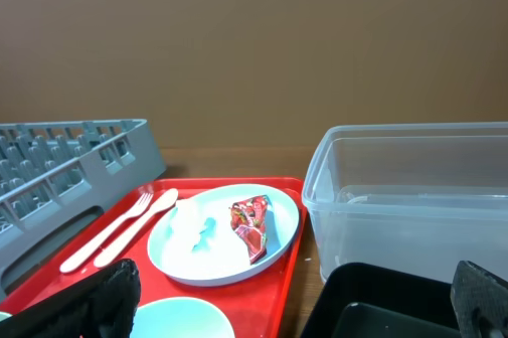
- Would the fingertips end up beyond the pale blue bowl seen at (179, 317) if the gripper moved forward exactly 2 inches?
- no
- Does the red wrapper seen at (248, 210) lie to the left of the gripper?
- yes
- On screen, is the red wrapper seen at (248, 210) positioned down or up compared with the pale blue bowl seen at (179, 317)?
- up
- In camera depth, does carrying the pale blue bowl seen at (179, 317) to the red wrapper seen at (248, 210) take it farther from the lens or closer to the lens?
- farther
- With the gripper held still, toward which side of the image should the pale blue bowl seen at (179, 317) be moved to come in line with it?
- right
